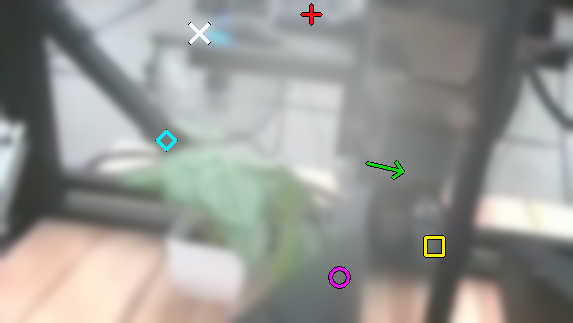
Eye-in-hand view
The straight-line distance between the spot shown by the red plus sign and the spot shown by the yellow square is 62.5 cm.
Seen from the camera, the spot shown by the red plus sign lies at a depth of 107.6 cm.
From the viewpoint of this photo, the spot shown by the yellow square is 58.4 cm away.
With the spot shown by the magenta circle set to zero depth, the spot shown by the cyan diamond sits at 47.5 cm.
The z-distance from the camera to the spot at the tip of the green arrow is 25.1 cm.
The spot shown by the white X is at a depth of 101.9 cm.
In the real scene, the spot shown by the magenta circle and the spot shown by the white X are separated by 97.9 cm, point to point.
